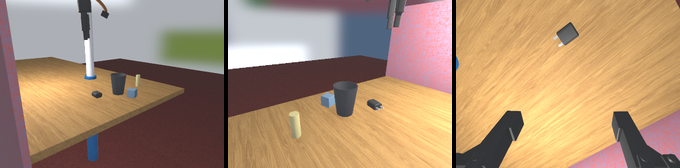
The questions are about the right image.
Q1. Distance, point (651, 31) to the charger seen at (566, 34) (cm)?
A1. approx. 22.0 centimetres

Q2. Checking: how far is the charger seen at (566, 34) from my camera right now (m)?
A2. approx. 0.347 metres

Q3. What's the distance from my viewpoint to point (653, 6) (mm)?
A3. approx. 316 millimetres

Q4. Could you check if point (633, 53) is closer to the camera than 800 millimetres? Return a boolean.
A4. true

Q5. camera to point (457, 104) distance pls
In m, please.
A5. approx. 0.531 metres

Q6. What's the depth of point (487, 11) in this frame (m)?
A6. approx. 0.374 metres

